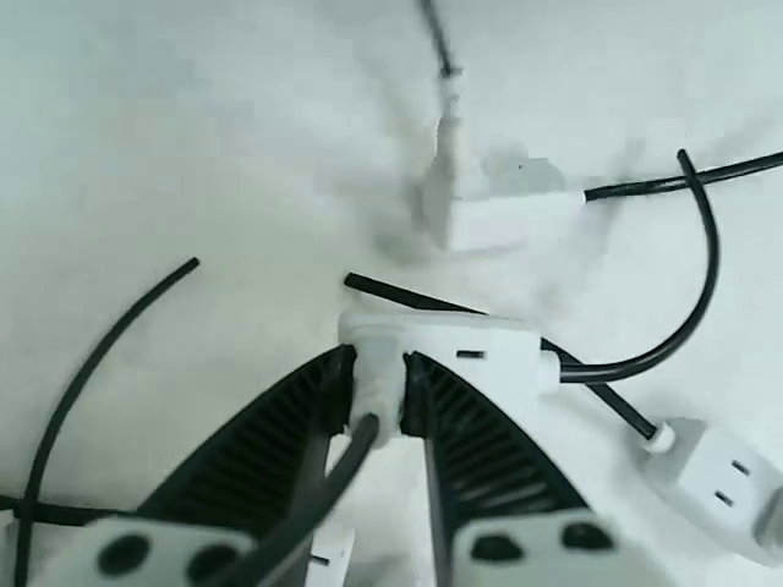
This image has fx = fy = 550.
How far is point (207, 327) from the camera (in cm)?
19.1
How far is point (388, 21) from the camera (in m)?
0.223
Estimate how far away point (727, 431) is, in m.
0.212
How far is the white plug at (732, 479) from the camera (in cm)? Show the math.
True span ≈ 3.2 cm
Edge pixels: (697, 525), (755, 451)
Apparent span = √((755 - 697)² + (525 - 451)²) = 94 px
Depth = focal length × true span / apparent span = 550 × 3.2 / 94 = 18.7 cm
